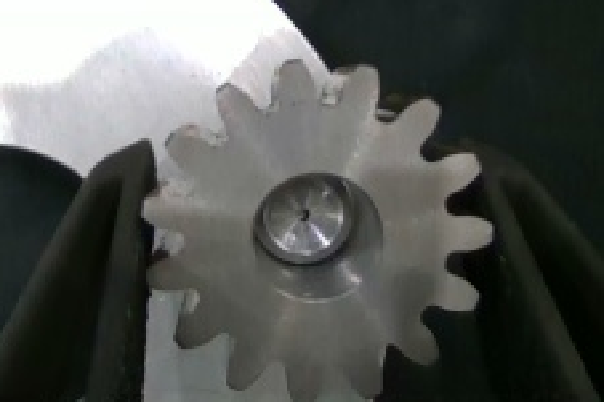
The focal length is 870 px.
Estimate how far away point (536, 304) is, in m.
0.089
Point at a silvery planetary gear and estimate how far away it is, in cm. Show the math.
Position in the image: (312, 222)
Edge pixels: (166, 243), (481, 218)
Size in pixels = √((481 − 166)² + (243 − 218)²) = 316 px
Physical size ≈ 3.7 cm
Depth = focal length × physical size ÷ size in pixels = 870 × 3.7 ÷ 316 = 10.2 cm
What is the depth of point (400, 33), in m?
0.151
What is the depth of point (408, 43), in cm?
15.1
